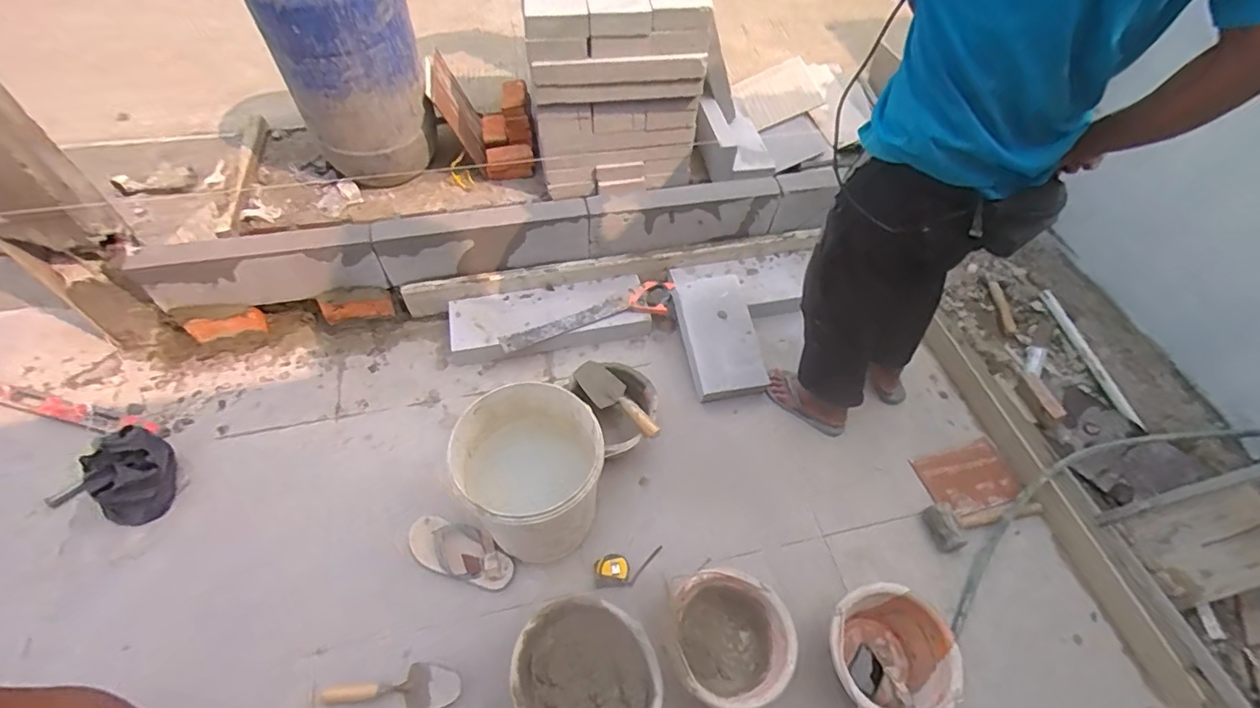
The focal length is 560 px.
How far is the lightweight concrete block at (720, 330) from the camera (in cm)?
163.5
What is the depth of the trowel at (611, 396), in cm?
140.6
